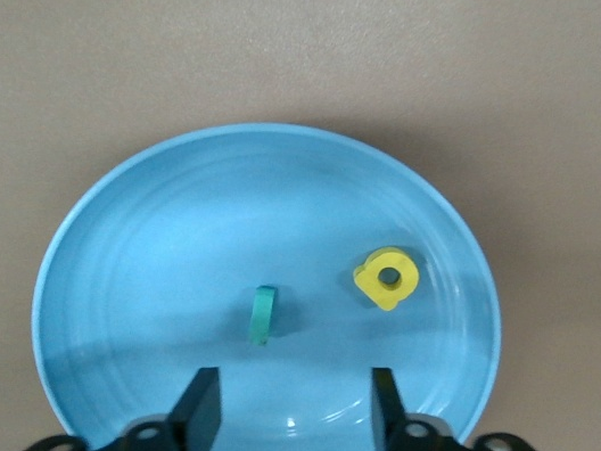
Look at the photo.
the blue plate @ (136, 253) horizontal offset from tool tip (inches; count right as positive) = -2.8
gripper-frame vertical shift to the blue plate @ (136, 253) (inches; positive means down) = -1.8
